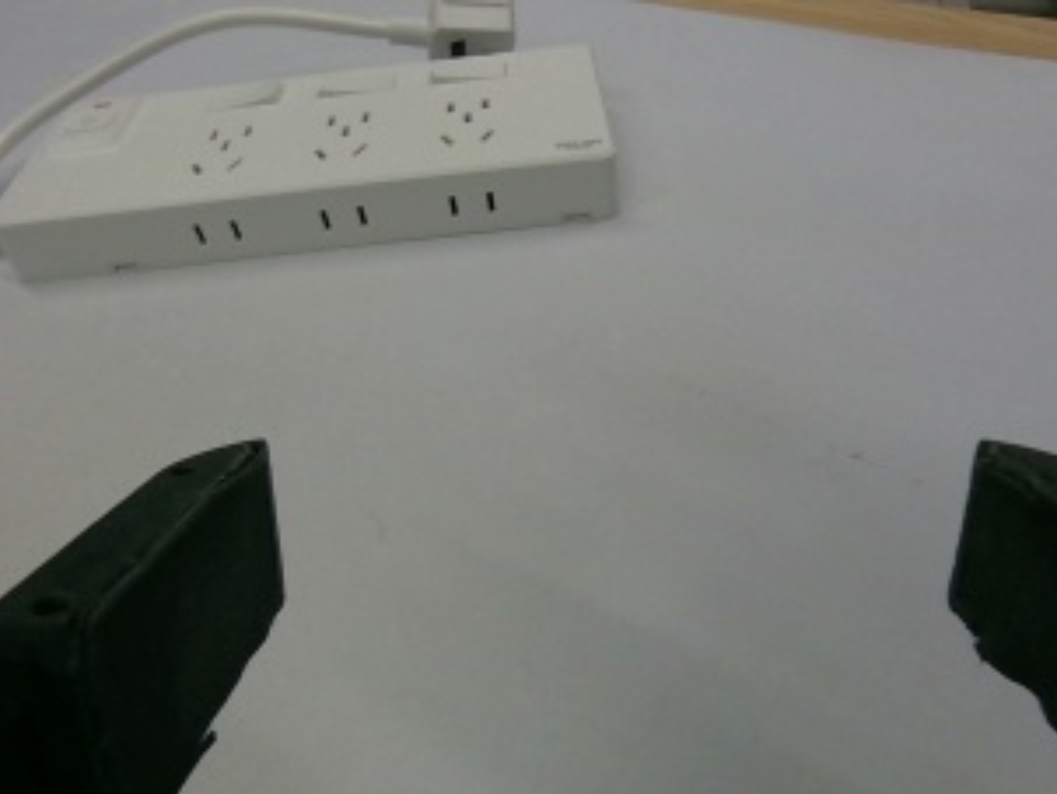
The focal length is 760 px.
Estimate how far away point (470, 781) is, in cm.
14.6
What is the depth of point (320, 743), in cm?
15.3
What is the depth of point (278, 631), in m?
0.171
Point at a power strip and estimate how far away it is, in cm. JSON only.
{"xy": [446, 148], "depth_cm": 25.6}
